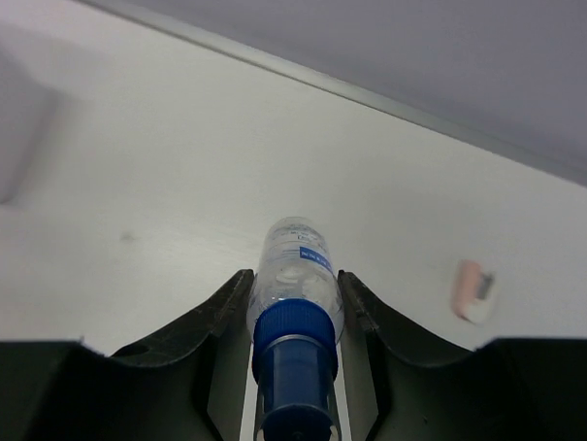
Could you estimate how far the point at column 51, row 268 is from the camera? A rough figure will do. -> 17 inches
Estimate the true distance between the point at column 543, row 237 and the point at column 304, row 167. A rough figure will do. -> 12 inches
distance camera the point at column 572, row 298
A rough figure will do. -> 18 inches
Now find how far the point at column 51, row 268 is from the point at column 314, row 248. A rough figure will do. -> 16 inches
